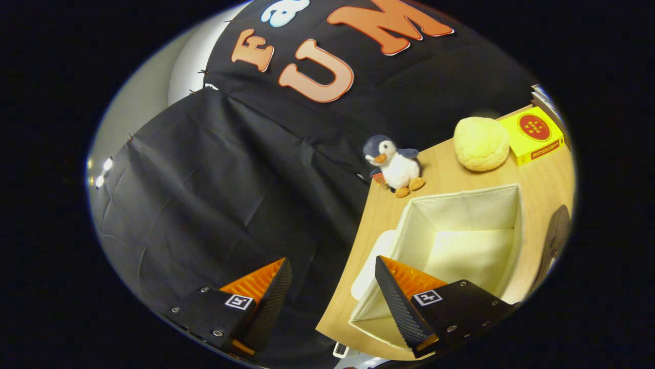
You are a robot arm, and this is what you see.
Input: Farther one, the point at (335, 200) or the box near (463, 205)?
Output: the point at (335, 200)
Input: What's the camera depth reading for the penguin near (396, 164)?
Output: about 47.6 centimetres
Input: I need to know which of the point at (370, 199) and the point at (305, 176) is farther from the camera.
Output: the point at (305, 176)
Input: the depth at the point at (247, 254)?
Output: about 58.1 centimetres
